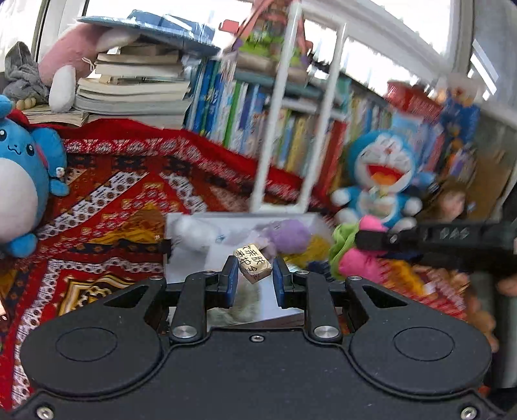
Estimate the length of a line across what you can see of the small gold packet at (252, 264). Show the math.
Real size ≈ 2.3 cm
Edges: (241, 248), (263, 278)
Size in the image = sqrt((263 - 241)^2 + (278 - 248)^2) = 37 px
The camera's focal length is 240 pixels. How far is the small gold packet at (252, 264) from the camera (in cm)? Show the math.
Distance from the camera = focal length * real size / size in the image = 240 * 2.3 / 37 = 14.9 cm
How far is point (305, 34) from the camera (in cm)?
44.8
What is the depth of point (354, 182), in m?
0.54
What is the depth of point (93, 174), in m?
0.34
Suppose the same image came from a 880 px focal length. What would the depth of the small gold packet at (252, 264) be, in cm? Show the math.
Distance from the camera = focal length * real size / size in the image = 880 * 2.3 / 37 = 54.7 cm
